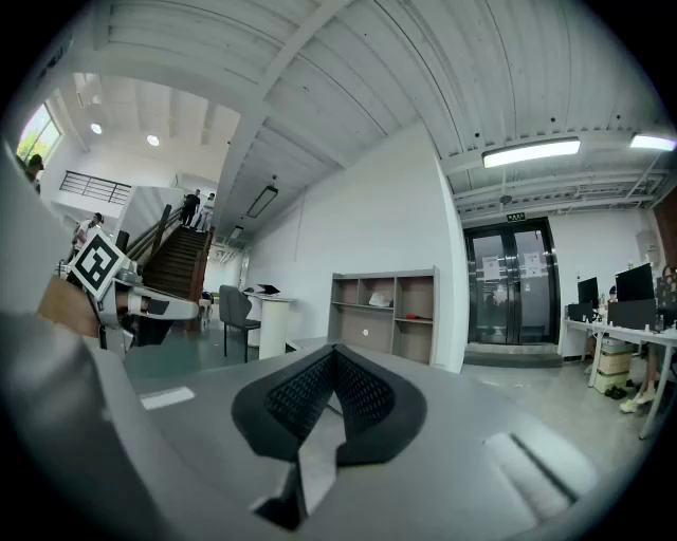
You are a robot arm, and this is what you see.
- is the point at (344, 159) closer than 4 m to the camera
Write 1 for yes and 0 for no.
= 1
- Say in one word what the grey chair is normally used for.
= Sitting
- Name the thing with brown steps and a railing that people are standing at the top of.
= A staircase
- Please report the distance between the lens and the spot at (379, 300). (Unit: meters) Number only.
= 1.11
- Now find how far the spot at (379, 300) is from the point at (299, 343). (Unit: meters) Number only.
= 0.69
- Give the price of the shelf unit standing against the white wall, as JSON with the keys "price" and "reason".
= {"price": null, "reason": "The photo doesn't show what the shelf unit cost."}
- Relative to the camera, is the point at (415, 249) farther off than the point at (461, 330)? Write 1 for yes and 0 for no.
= 0
